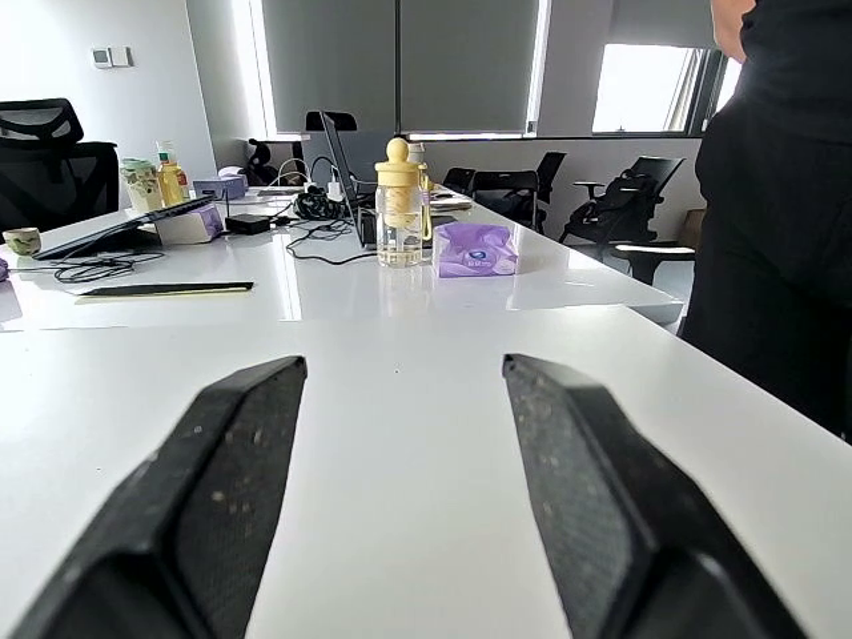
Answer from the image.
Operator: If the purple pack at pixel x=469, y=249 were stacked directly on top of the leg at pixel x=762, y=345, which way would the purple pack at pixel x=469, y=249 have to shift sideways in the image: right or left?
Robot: right
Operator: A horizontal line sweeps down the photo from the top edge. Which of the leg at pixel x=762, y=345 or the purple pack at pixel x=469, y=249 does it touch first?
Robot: the purple pack
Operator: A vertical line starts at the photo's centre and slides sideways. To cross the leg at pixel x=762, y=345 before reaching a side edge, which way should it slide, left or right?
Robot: right
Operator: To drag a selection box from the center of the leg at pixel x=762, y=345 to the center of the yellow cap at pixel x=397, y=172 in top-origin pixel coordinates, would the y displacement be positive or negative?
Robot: negative
